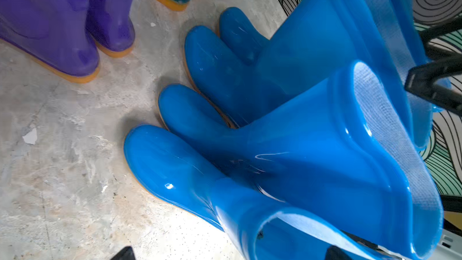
**Question:** how far to the bright blue boot at (346, 31) from gripper tips in each direction
**Answer:** right by 9.5 centimetres, up by 9.2 centimetres, forward by 11.7 centimetres

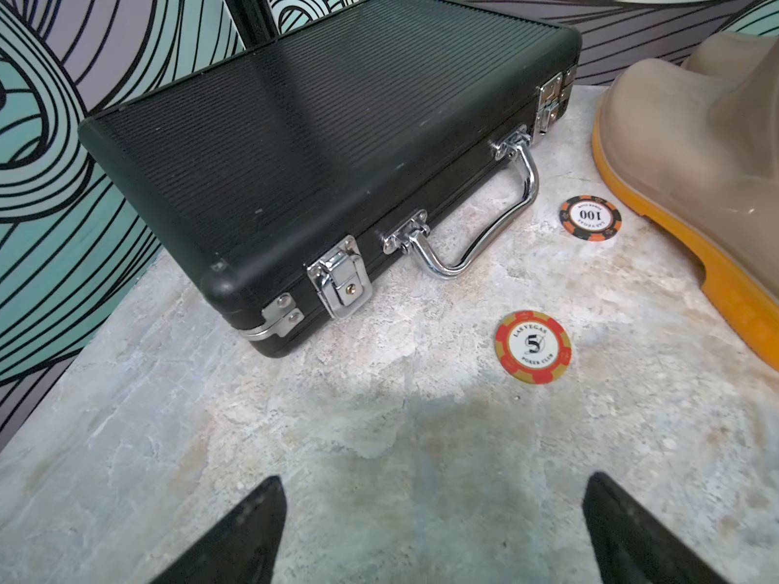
**Question:** how far to the black case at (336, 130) from gripper tips in each direction
**Answer:** left by 5.8 centimetres, up by 8.3 centimetres, forward by 15.1 centimetres

